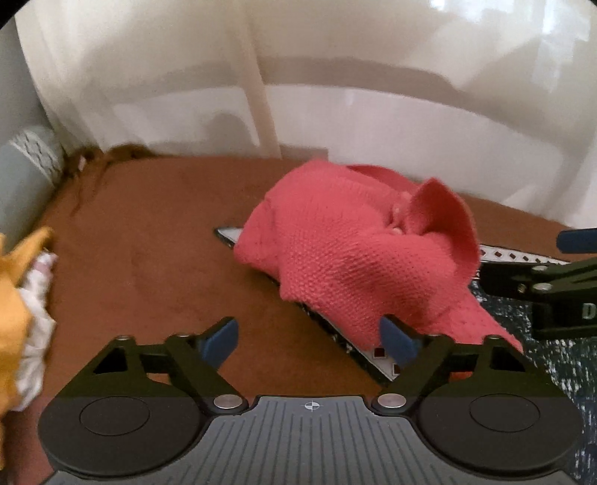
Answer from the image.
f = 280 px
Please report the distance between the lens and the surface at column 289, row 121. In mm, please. 352
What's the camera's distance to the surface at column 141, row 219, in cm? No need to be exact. 30
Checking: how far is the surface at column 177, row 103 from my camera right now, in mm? 349
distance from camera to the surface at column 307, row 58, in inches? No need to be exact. 11
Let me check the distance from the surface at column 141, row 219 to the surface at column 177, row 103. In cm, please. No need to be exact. 19
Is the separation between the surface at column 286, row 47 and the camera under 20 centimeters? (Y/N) N
